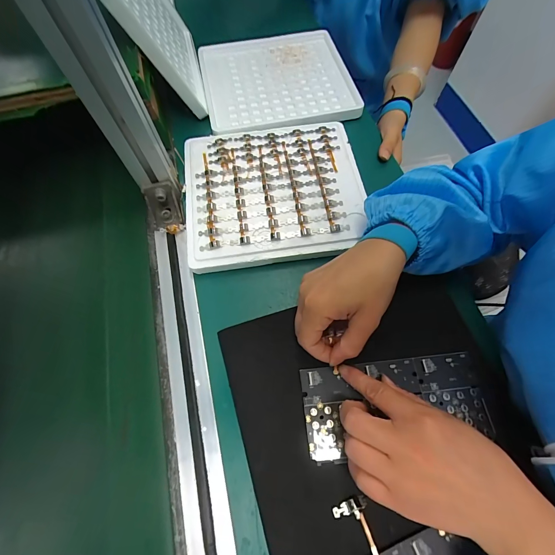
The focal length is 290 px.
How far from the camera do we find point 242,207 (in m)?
0.350

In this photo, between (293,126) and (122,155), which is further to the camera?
(293,126)

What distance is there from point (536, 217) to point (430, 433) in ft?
0.704

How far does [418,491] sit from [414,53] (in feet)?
2.111

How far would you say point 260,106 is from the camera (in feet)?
1.437

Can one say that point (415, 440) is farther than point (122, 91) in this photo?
No

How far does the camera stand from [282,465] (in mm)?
256

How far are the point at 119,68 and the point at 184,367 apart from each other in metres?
0.277

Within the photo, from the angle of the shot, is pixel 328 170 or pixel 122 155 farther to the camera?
pixel 328 170

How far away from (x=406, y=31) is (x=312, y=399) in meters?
0.596

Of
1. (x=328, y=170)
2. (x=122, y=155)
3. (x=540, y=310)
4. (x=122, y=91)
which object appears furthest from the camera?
(x=328, y=170)

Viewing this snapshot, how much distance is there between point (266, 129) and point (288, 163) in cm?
7.3

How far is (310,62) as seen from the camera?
1.582ft

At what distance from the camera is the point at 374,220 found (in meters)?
0.286

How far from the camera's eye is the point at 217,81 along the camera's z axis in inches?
18.37

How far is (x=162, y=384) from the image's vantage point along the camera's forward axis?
29.8 centimetres

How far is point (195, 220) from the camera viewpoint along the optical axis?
347 mm

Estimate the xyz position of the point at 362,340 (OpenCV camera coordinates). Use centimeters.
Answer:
(7.3, 5.4, 25.0)

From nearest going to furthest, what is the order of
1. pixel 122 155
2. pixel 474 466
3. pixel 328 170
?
pixel 474 466, pixel 122 155, pixel 328 170

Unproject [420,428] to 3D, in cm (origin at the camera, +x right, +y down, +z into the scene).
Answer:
(10.1, 10.7, 20.6)

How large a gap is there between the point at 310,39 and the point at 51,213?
498 millimetres

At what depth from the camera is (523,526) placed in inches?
7.16

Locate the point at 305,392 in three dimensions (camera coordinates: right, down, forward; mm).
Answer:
(27, 109, 275)
